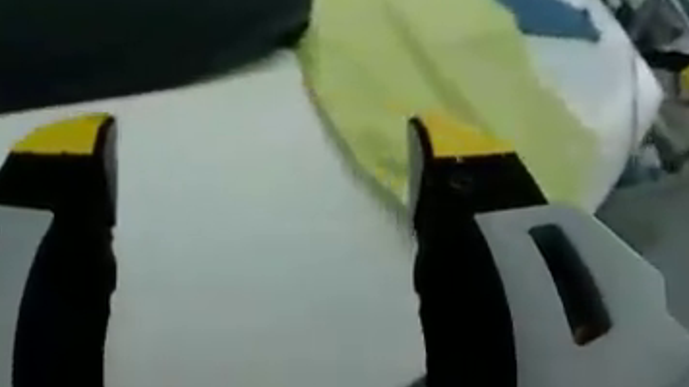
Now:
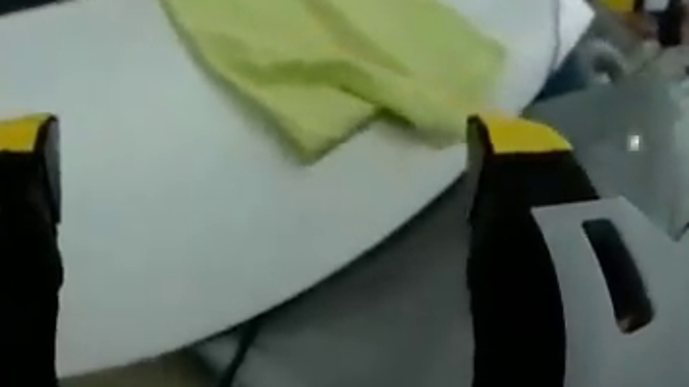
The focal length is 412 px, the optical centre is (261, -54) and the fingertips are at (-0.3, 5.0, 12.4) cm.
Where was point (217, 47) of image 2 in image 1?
[365, 144]
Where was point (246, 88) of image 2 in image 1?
[387, 185]
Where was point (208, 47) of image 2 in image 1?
[357, 145]
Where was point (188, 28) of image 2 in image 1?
[337, 123]
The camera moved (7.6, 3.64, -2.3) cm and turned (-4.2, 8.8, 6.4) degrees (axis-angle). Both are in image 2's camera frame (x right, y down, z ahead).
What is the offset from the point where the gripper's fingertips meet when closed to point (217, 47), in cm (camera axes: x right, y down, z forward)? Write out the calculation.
Same point in image 1: (365, 144)
Lens distortion: too large to triangulate
Depth ≈ 29.5 cm
Right of the camera ≈ -3.2 cm
Down from the camera ≈ 7.4 cm
From the fingertips = (right, down, depth) - fingertips = (-3.2, 7.4, 29.5) - (-0.3, 5.0, 12.4) = (-2.9, 2.4, 17.1) cm
Between the fingers? no
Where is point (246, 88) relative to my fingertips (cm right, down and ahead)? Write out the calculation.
Same point in image 1: (387, 185)
Lens distortion: too large to triangulate
Depth ≈ 27.4 cm
Right of the camera ≈ -1.0 cm
Down from the camera ≈ 9.9 cm
From the fingertips = (right, down, depth) - fingertips = (-1.0, 9.9, 27.4) - (-0.3, 5.0, 12.4) = (-0.7, 4.9, 15.0) cm
Between the fingers? no
